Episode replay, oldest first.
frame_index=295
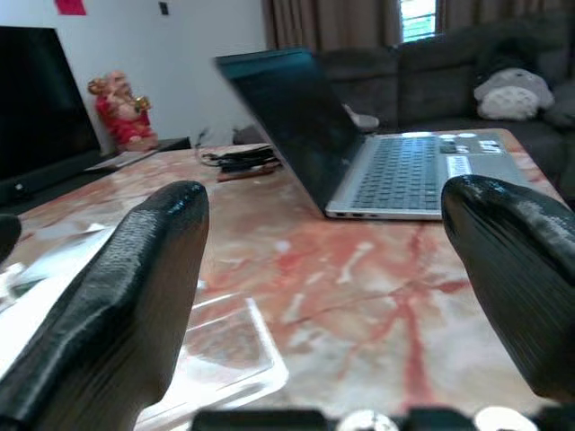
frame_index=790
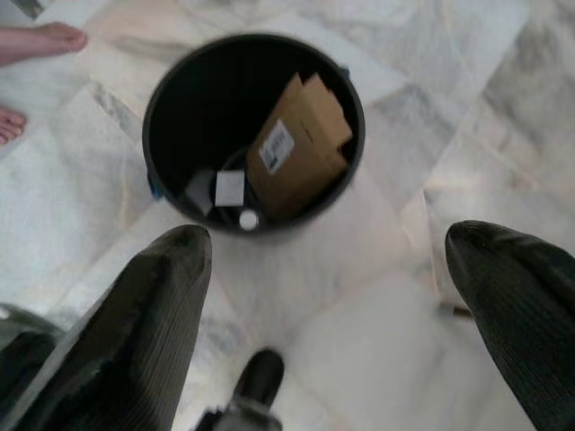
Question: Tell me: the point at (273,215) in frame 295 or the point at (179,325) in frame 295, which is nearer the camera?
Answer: the point at (179,325) in frame 295

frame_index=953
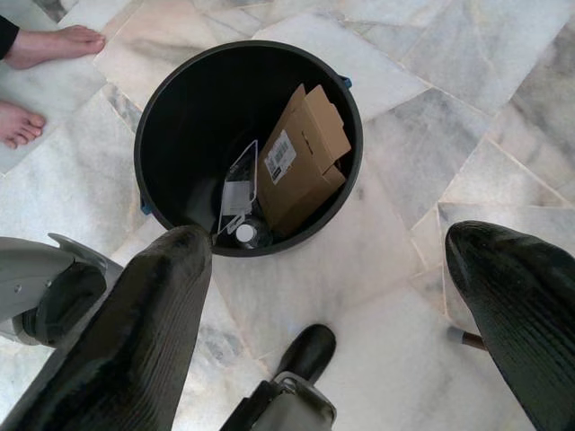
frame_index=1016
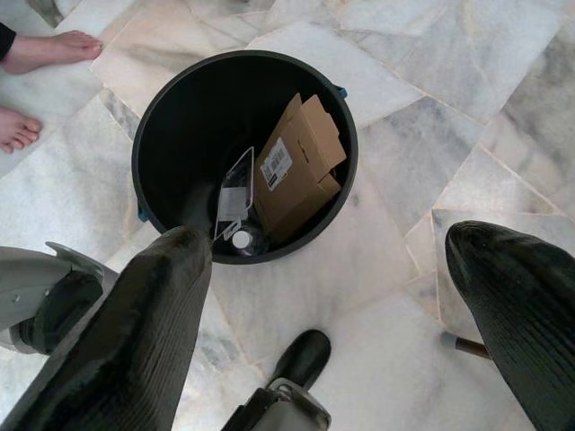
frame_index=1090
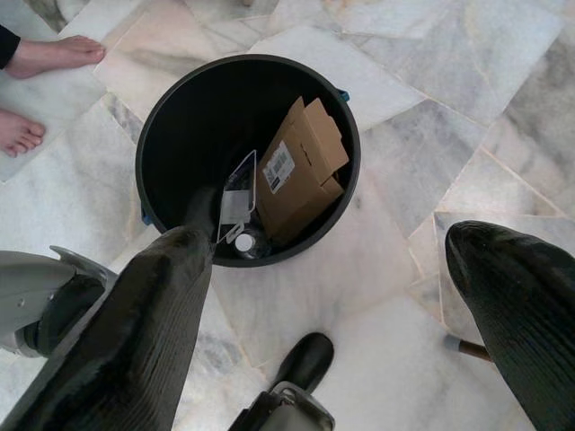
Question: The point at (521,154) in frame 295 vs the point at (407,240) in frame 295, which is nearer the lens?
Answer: Should be the point at (407,240) in frame 295.

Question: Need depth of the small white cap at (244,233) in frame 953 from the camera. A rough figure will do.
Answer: Approximately 598mm.

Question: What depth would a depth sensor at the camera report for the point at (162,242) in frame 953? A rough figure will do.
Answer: 83mm, roughly.

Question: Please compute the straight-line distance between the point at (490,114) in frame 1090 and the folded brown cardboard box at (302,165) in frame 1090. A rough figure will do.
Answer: The distance is about 486mm.

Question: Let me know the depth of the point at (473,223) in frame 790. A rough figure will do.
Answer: About 92mm.

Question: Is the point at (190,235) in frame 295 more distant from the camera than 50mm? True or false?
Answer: true

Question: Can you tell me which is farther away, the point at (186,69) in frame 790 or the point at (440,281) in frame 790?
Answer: Looks like the point at (440,281) in frame 790.

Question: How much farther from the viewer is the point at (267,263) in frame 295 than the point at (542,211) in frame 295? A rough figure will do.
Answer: 322mm.

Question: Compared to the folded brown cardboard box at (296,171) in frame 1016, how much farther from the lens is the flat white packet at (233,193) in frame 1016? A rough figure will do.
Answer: About 197mm.

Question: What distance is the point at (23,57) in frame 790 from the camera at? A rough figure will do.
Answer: About 855mm.

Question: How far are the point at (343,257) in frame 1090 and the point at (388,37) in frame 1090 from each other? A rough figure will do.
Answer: Around 514mm, point to point.

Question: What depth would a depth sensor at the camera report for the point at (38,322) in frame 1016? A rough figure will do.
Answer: Maybe 318mm.

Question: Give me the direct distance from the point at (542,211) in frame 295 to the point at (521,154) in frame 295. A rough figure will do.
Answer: Just about 583mm.

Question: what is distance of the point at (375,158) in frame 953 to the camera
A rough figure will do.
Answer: About 749mm.

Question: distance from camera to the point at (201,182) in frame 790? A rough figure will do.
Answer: Around 698mm.

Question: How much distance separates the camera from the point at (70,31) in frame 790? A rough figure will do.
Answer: About 867mm.

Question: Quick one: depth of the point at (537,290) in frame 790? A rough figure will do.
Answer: 67mm or so.

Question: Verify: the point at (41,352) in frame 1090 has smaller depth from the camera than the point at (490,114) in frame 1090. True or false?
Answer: true

